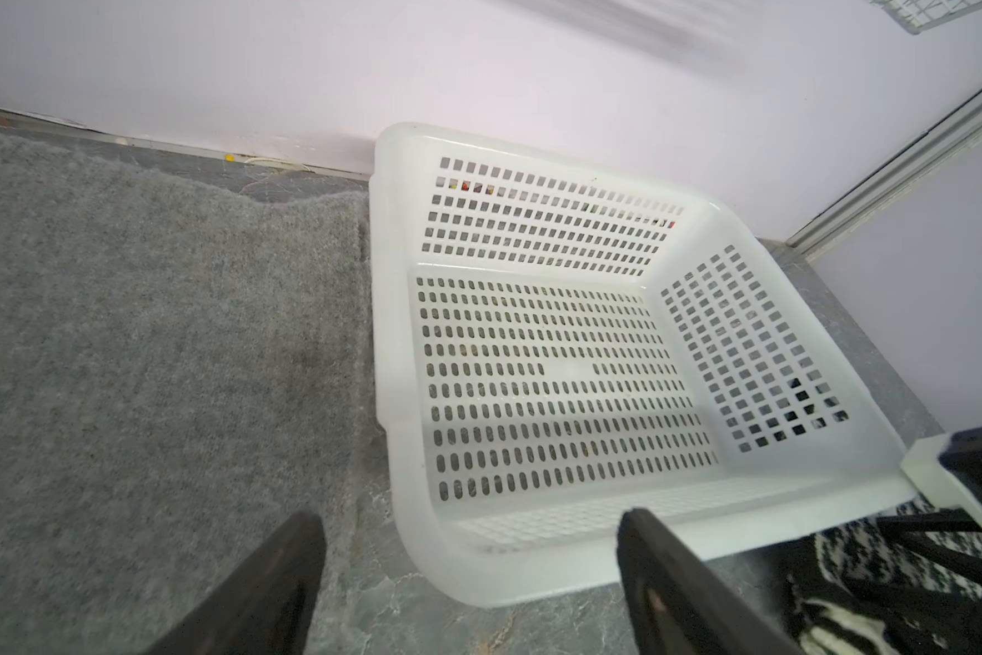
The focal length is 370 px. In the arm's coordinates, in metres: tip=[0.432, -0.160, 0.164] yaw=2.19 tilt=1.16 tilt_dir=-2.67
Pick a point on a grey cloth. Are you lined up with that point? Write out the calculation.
Grey cloth: pixel (147, 311)
Going straight down, the gripper lands at: (422, 553)
Error right in the image ≈ -0.145 m
Error up in the image ≈ 0.107 m
Image right, in the arm's axes = (cos(yaw), sin(yaw)) = (cos(2.19), sin(2.19)) = (-0.580, 0.814)
Image up, in the arm's axes = (-sin(yaw), cos(yaw)) = (-0.814, -0.580)
Move = error right × image right + error up × image up = -0.145 × (-0.580, 0.814) + 0.107 × (-0.814, -0.580) = (-0.003, -0.180) m
Target = tip + move = (0.432, -0.160) + (-0.003, -0.180) = (0.429, -0.340) m
Distance to move = √((-0.003)² + (-0.180)²) = 0.180 m
Lined up (within 0.02 m)? 0.180 ≥ 0.02, so no
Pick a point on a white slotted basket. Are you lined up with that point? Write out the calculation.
White slotted basket: pixel (610, 364)
Going straight down, the gripper lands at: (422, 553)
Error right in the image ≈ 0.192 m
Error up in the image ≈ 0.161 m
Image right, in the arm's axes = (cos(yaw), sin(yaw)) = (cos(2.19), sin(2.19)) = (-0.580, 0.814)
Image up, in the arm's axes = (-sin(yaw), cos(yaw)) = (-0.814, -0.580)
Move = error right × image right + error up × image up = 0.192 × (-0.580, 0.814) + 0.161 × (-0.814, -0.580) = (-0.242, 0.063) m
Target = tip + move = (0.432, -0.160) + (-0.242, 0.063) = (0.190, -0.097) m
Distance to move = √((-0.242)² + 0.063²) = 0.250 m
Lined up (within 0.02 m)? 0.250 ≥ 0.02, so no
